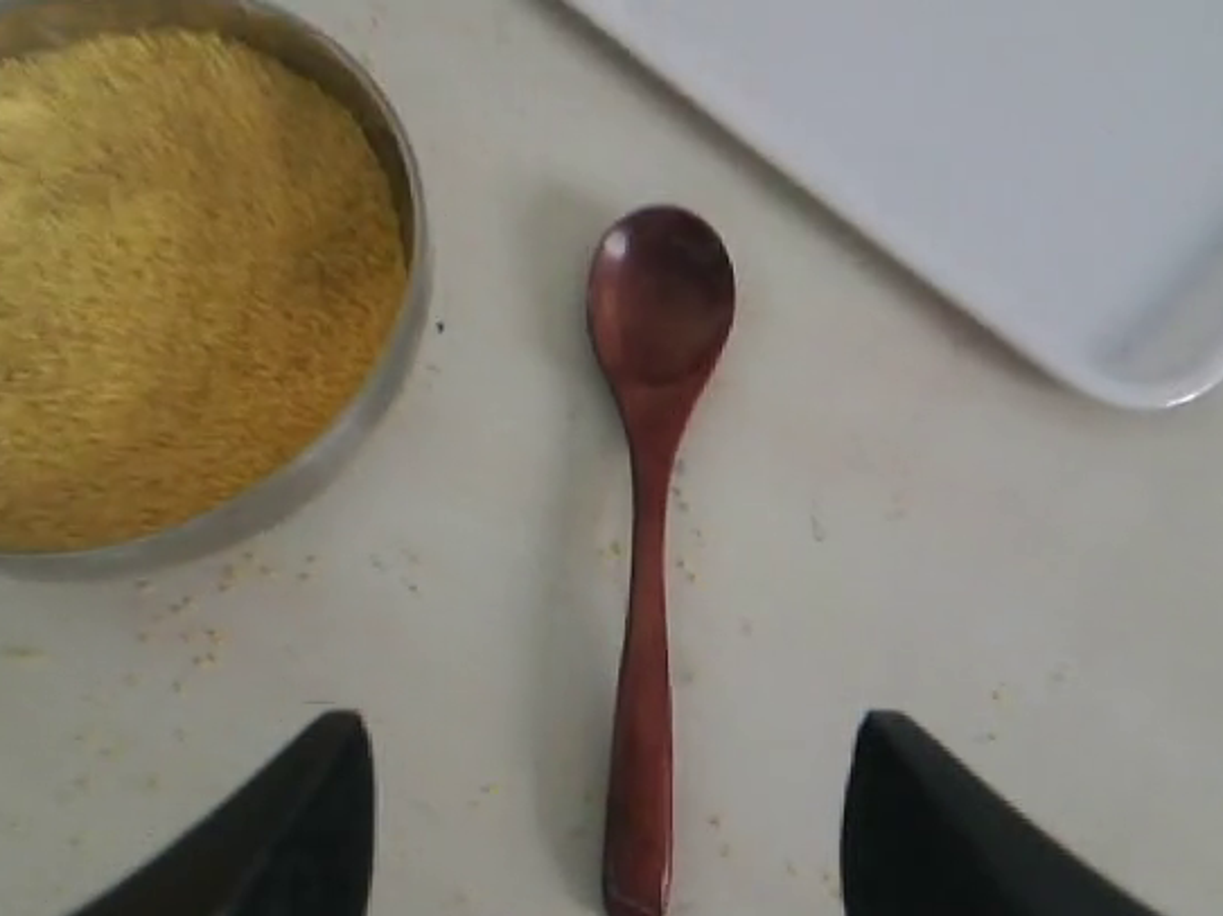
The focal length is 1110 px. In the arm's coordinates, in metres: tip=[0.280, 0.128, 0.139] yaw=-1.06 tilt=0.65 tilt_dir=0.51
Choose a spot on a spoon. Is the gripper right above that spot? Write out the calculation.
Spoon: at (662, 280)
Spot straight below the gripper: (600, 813)
Offset right in the picture ≈ 0.013 m
Offset up in the picture ≈ 0.136 m
Picture right, in the arm's axes = (cos(yaw), sin(yaw)) = (cos(-1.06), sin(-1.06)) = (0.489, -0.872)
Picture up, in the arm's axes = (-sin(yaw), cos(yaw)) = (0.872, 0.489)
Move = offset right * picture right + offset up * picture up = 0.013 * (0.489, -0.872) + 0.136 * (0.872, 0.489) = (0.125, 0.055) m
Target = tip + move = (0.280, 0.128) + (0.125, 0.055) = (0.405, 0.183) m
Length of the move = sqrt(0.125^2 + 0.055^2) = 0.137 m
Lined up (within 0.02 m)? 0.137 >= 0.02, so no
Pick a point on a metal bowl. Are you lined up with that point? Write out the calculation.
Metal bowl: at (210, 531)
Spot straight below the gripper: (600, 813)
Offset right in the picture ≈ -0.079 m
Offset up in the picture ≈ 0.053 m
Picture right, in the arm's axes = (cos(yaw), sin(yaw)) = (cos(-1.06), sin(-1.06)) = (0.489, -0.872)
Picture up, in the arm's axes = (-sin(yaw), cos(yaw)) = (0.872, 0.489)
Move = offset right * picture right + offset up * picture up = -0.079 * (0.489, -0.872) + 0.053 * (0.872, 0.489) = (0.008, 0.095) m
Target = tip + move = (0.280, 0.128) + (0.008, 0.095) = (0.288, 0.223) m
Length of the move = sqrt(0.008^2 + 0.095^2) = 0.095 m
Lined up (within 0.02 m)? 0.095 >= 0.02, so no
